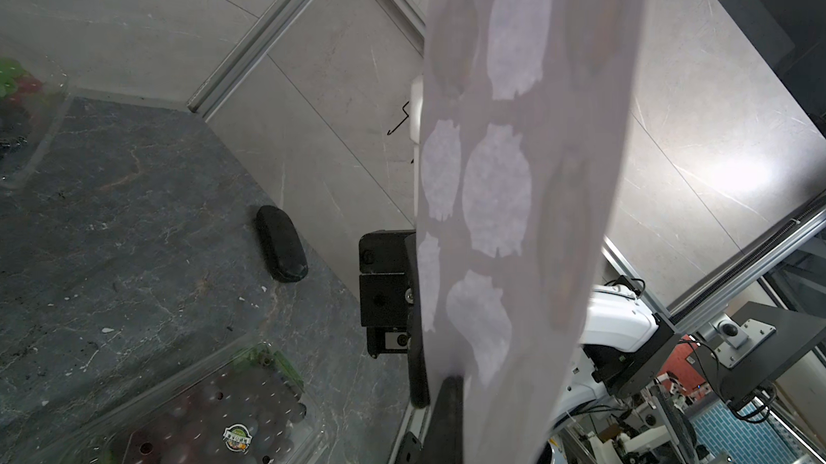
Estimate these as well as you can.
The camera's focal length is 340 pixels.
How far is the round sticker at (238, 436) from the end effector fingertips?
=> 331 mm
